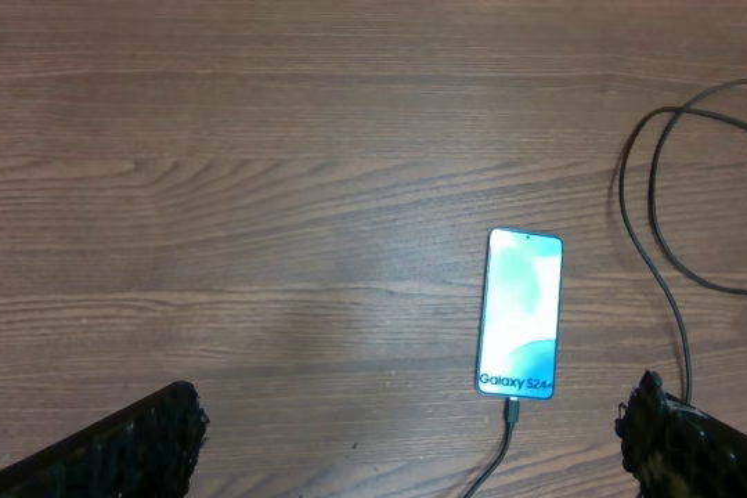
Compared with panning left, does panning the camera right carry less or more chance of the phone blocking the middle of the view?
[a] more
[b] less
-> a
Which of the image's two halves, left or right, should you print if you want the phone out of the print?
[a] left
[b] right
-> a
